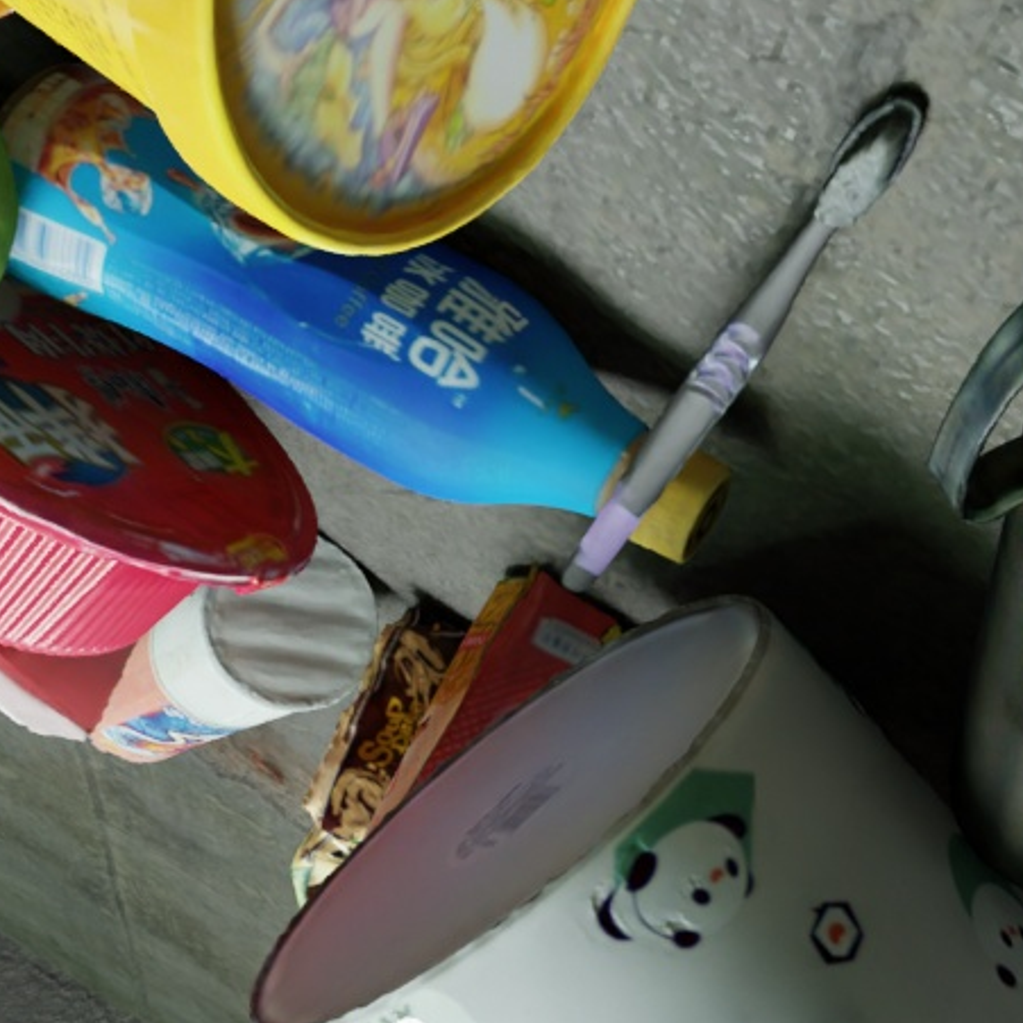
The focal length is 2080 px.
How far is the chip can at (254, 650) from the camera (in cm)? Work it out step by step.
Opposite edges: (90, 735), (381, 612)
Physical span parallel to the image plane ≈ 13.5 cm
Span in the image = √((381 - 90)² + (735 - 612)²) = 316 px
Distance = focal length × physical span / span in the image = 2080 × 13.5 / 316 = 88.9 cm
